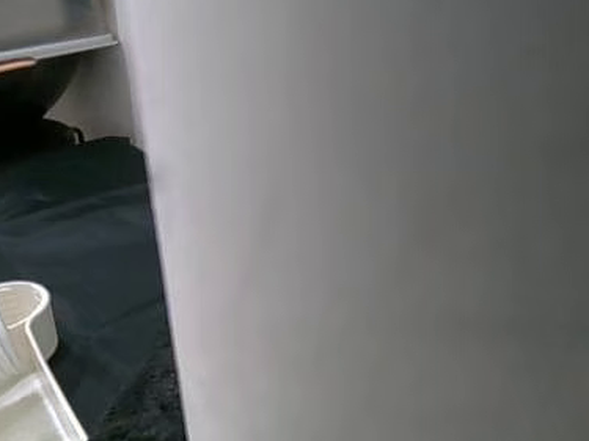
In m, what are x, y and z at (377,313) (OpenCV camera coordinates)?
(0.006, 0.007, 0.048)

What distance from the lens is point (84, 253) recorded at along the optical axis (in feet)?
1.361

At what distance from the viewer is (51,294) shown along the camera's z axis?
36.8cm

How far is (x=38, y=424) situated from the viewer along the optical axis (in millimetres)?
266

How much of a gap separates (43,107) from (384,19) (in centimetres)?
75.6

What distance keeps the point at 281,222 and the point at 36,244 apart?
0.417 m

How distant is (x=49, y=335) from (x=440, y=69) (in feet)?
0.950

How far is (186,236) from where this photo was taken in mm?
55

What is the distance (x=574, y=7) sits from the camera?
1.48 inches

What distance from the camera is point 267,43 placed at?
0.042m

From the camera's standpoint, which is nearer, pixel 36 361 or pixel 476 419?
pixel 476 419

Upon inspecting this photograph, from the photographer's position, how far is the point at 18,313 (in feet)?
0.997

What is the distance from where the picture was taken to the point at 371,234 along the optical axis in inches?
1.78

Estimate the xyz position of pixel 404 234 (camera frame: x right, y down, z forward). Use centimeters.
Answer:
(0.8, 0.1, 4.5)

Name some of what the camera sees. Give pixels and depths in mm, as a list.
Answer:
- upright leg [432,229]: 44 mm

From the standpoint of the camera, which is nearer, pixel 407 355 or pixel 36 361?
pixel 407 355

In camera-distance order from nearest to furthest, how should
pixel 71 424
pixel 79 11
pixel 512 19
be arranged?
pixel 512 19 → pixel 71 424 → pixel 79 11

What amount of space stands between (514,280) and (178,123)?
2.8 cm
